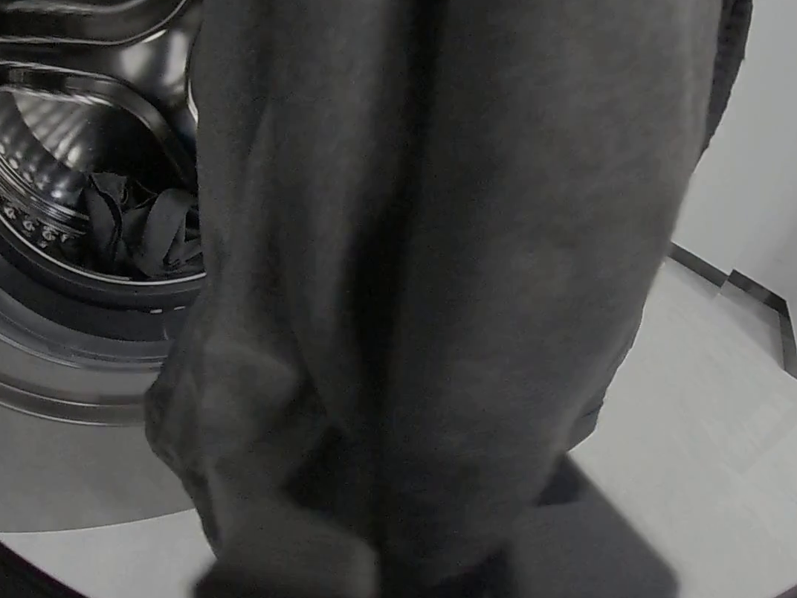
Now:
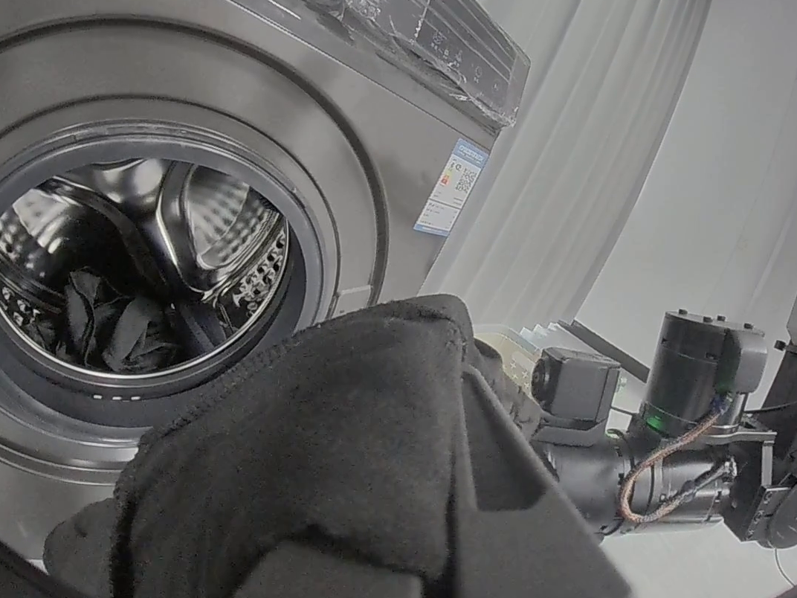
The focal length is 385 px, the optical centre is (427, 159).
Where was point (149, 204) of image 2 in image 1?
[180, 92]
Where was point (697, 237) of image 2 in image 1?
[758, 127]
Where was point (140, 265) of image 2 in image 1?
[180, 170]
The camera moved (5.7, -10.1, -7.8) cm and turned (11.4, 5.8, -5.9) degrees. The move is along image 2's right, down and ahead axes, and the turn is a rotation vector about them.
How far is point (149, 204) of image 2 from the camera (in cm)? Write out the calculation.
Same point in image 1: (180, 92)
Lens distortion: too large to triangulate
Estimated depth ≈ 46.9 cm
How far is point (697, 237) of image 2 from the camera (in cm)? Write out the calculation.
Same point in image 1: (758, 127)
Lens distortion: too large to triangulate
Estimated depth ≈ 203.8 cm
